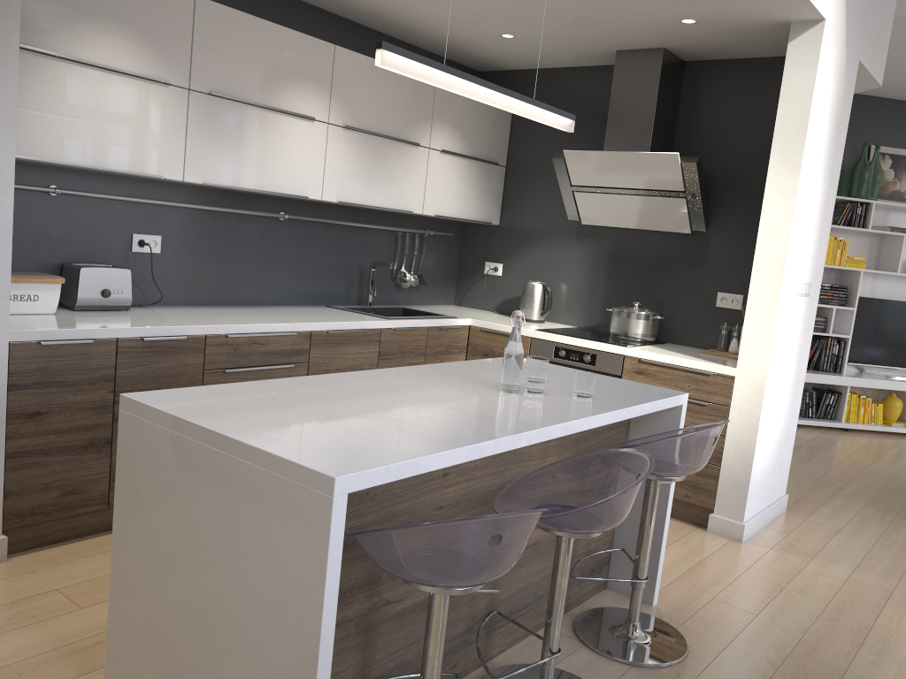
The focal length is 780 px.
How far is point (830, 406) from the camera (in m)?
7.11
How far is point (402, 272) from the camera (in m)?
5.15
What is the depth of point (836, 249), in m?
7.03
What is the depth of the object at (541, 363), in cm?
263.9
